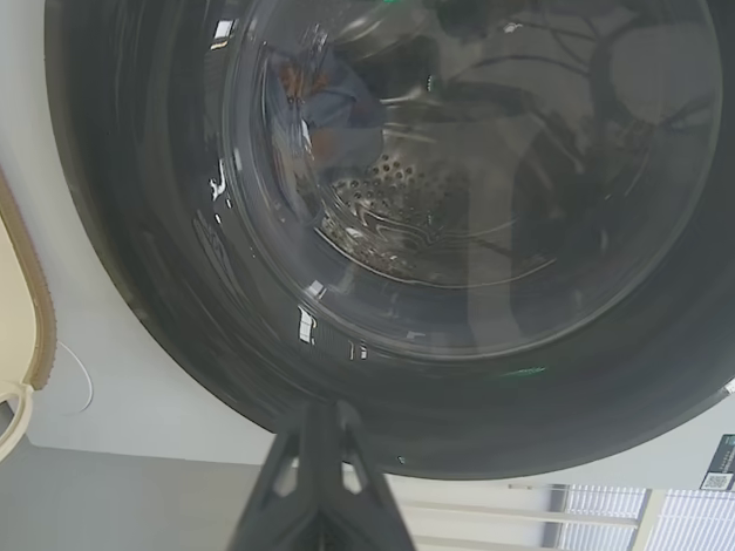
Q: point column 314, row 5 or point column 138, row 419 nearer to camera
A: point column 314, row 5
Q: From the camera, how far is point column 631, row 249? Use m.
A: roughly 0.353 m
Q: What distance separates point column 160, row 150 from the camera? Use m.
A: roughly 0.322 m
